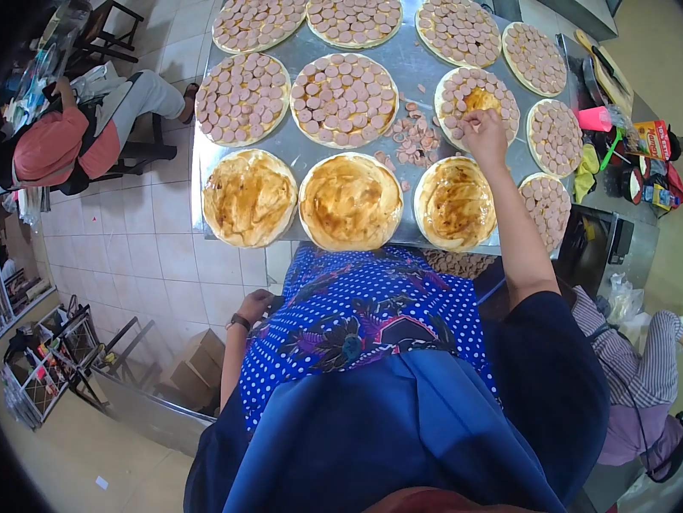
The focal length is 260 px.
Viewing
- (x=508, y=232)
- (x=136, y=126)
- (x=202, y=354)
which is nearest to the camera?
(x=508, y=232)

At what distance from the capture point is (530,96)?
41.9 cm

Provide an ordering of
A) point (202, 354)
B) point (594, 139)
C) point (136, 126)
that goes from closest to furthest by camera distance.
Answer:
point (594, 139) → point (136, 126) → point (202, 354)

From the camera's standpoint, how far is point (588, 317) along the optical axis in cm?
53.6

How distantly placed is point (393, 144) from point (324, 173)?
146mm

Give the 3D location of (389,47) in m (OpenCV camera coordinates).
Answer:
(0.086, -0.424, 0.401)

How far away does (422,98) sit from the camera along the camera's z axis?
0.435 m

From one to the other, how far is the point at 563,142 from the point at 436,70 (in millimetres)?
352

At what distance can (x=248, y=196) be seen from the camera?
1.591 feet

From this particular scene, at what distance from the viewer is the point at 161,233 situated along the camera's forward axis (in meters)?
1.337

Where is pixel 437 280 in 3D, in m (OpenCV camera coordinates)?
(0.105, 0.026, 0.272)

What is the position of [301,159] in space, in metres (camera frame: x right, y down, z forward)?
(-0.079, -0.187, 0.480)

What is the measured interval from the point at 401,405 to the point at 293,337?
0.108 m

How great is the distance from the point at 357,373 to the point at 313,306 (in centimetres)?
8.2

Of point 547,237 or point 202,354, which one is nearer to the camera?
point 547,237

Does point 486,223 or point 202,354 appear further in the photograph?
point 202,354

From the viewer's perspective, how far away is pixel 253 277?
1.400m

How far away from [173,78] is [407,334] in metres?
1.762

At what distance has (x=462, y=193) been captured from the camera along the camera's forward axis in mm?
479

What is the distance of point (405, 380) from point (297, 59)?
559mm

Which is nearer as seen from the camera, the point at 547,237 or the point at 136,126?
the point at 547,237

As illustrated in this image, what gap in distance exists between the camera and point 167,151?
1.135m

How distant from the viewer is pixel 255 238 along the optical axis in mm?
507
